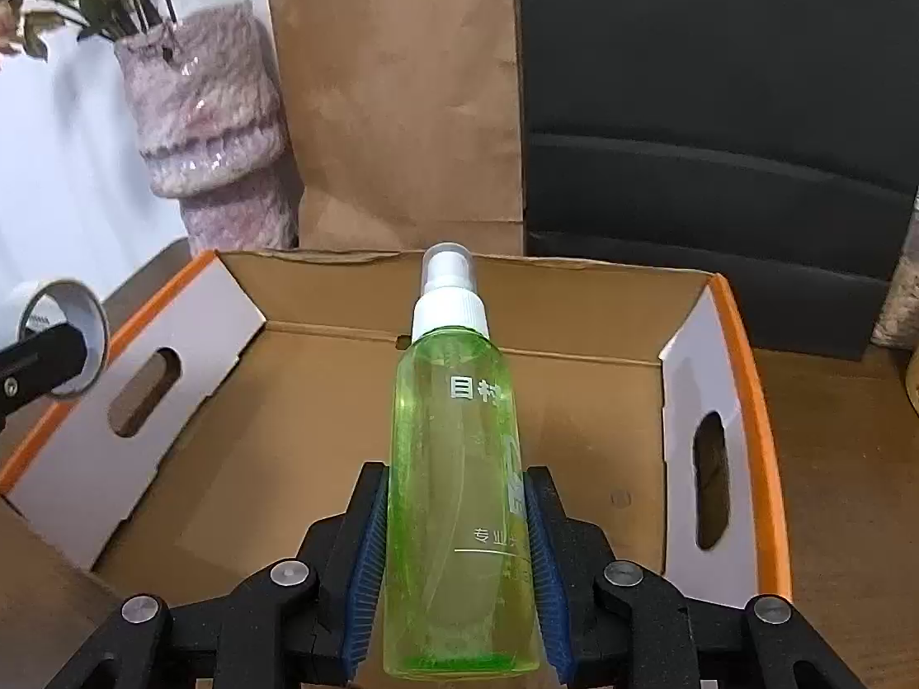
Query: Write the position of the green spray bottle relative to the camera as x, y, z, in centimeters, using the axes x right, y down, z forward.
Result: [0.0, 3.5, 9.2]
Query: Output the position of the tape roll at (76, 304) relative to the camera: x, y, z in centimeters, axes x right, y down, z forward.
Result: [-14.1, -1.5, 14.9]
